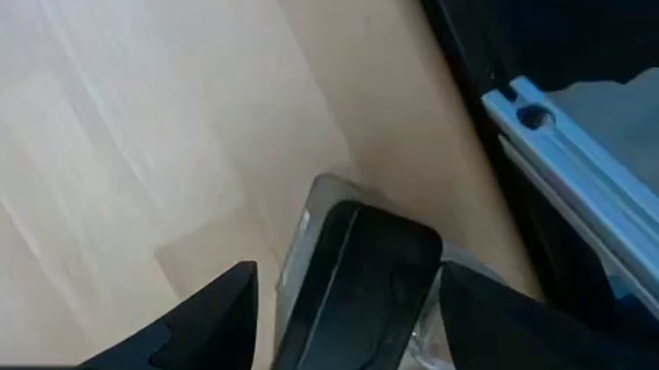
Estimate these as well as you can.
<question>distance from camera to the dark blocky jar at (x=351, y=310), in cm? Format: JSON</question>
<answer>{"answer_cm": 12.2}</answer>
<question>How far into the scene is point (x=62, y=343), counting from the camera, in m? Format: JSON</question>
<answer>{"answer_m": 0.191}</answer>
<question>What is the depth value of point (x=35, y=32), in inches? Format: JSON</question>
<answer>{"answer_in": 7.0}</answer>
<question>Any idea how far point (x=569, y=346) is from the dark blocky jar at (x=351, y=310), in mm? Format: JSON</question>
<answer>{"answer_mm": 62}</answer>
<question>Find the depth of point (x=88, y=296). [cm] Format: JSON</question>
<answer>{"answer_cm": 19.0}</answer>
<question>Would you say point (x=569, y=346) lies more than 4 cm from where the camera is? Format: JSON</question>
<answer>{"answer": true}</answer>
